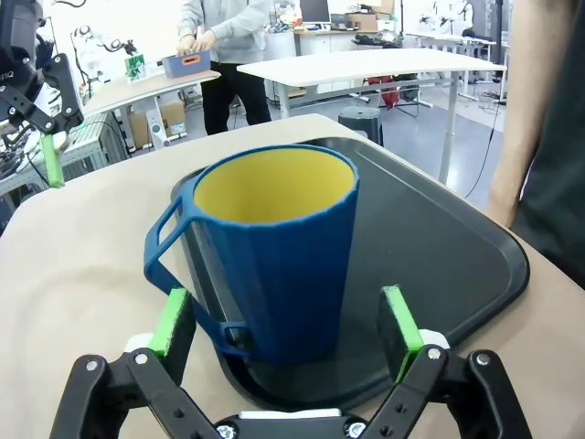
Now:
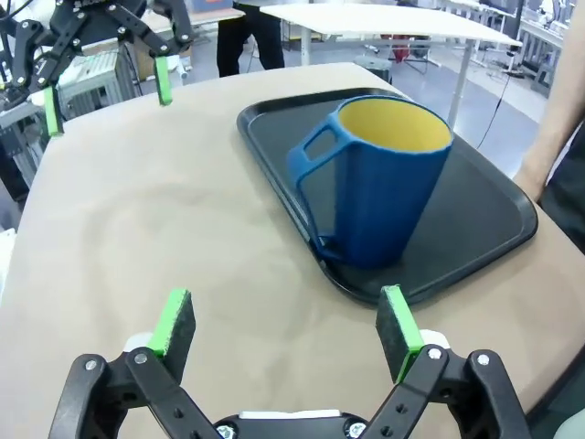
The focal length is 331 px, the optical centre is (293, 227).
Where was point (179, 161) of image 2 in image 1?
[113, 240]
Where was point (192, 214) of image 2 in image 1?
[111, 300]
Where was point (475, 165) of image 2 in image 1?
[448, 209]
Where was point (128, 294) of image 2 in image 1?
[43, 383]
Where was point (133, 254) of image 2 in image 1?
[53, 342]
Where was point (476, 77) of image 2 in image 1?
[469, 112]
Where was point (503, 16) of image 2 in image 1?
[488, 46]
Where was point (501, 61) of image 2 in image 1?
[492, 92]
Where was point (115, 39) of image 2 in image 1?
[7, 121]
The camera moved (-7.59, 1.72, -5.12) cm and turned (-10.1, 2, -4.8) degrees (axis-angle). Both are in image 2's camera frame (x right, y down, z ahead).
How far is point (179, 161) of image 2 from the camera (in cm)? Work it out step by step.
Same point in image 1: (113, 240)
Lens distortion: too large to triangulate
Depth by eye ~ 37.2 cm
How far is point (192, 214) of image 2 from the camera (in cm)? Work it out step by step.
Same point in image 1: (111, 300)
Lens distortion: too large to triangulate
Depth by eye ~ 31.0 cm
